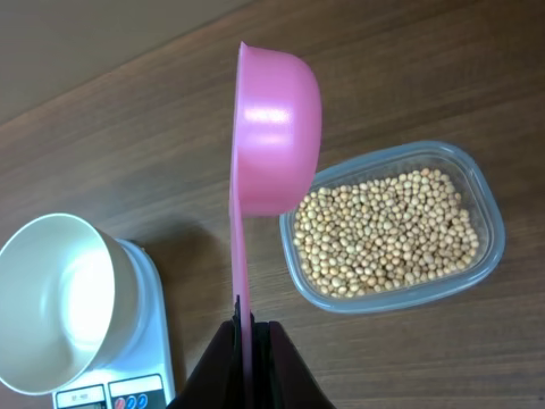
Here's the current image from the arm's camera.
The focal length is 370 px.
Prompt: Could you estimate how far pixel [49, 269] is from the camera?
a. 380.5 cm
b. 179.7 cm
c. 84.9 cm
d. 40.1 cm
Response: d

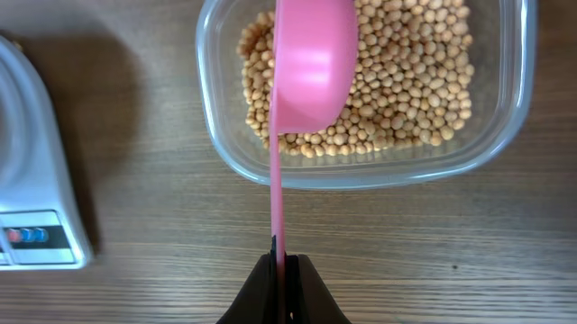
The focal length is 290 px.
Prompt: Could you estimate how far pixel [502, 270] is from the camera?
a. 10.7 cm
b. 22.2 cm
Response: b

